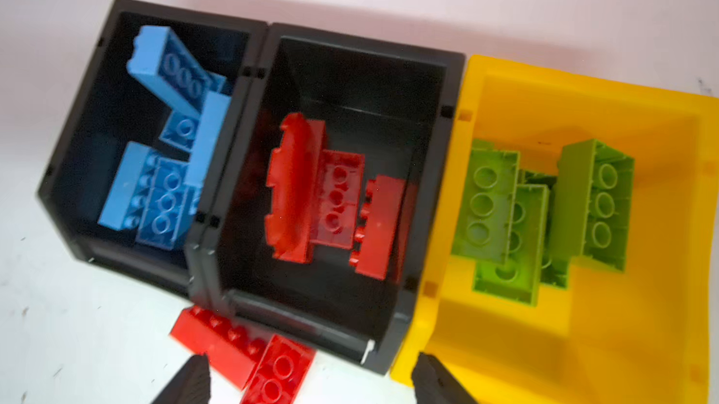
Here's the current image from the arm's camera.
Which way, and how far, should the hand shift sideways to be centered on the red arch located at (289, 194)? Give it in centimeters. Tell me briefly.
Maybe 1.7 cm to the left.
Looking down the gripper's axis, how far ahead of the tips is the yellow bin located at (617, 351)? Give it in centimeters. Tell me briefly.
5.9 cm.
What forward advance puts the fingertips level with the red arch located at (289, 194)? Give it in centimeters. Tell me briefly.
The red arch located at (289, 194) is 12.0 cm ahead.
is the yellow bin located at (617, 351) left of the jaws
no
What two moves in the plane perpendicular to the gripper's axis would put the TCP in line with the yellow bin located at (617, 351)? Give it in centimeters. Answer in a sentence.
The gripper should go 16.1 cm to the right and 6.3 cm down.
